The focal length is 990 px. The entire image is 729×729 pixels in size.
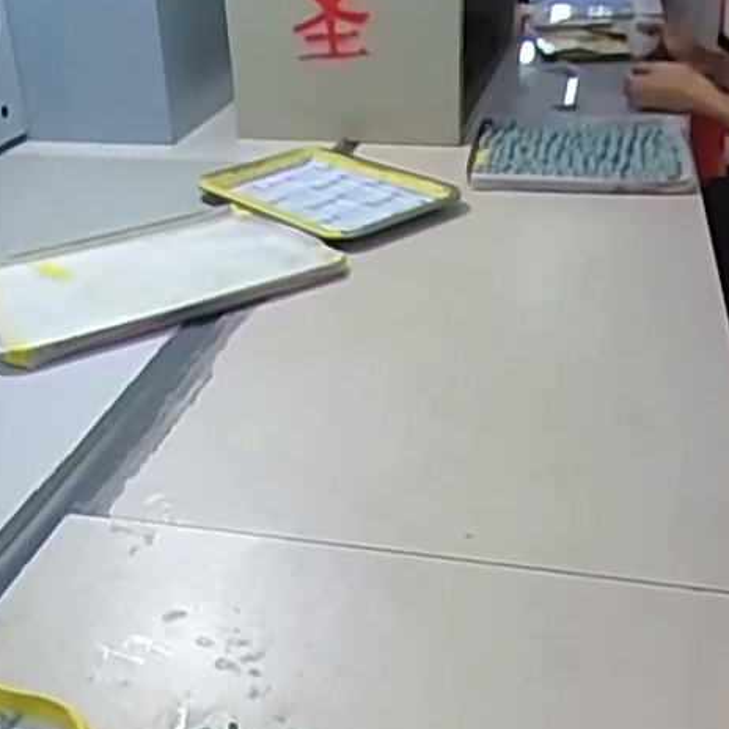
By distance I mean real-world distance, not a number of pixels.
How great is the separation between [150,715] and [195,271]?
542 millimetres

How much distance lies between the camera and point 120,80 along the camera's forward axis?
1.29m

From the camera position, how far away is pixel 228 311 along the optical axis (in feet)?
2.72

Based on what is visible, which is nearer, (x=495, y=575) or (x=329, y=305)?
(x=495, y=575)

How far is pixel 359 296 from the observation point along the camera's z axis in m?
0.87

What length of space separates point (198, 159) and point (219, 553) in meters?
0.83

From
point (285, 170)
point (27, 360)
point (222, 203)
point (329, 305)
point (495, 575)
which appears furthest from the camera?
point (285, 170)

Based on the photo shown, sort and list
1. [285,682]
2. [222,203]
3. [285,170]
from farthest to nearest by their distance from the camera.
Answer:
[285,170]
[222,203]
[285,682]

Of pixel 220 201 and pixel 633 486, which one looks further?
pixel 220 201

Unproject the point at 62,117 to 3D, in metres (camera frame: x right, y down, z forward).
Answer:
(-0.411, -0.336, 1.330)

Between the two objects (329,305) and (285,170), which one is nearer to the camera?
(329,305)

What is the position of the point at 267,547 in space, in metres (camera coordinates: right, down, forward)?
(-0.054, 0.102, 0.557)

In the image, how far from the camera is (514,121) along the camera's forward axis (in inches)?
50.50

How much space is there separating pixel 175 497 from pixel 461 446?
187 mm

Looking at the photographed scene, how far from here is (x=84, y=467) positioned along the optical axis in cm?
63.1

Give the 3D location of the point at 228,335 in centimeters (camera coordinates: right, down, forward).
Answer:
(-10.9, -2.3, 79.5)

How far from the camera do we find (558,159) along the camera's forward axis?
1143mm

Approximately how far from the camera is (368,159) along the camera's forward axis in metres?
1.18

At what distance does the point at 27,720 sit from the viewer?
1.475 feet

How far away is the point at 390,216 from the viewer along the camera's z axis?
1.00 meters

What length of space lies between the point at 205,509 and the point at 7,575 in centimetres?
11.6

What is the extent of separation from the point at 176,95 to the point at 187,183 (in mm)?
117

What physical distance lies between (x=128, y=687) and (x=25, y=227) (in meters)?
0.97
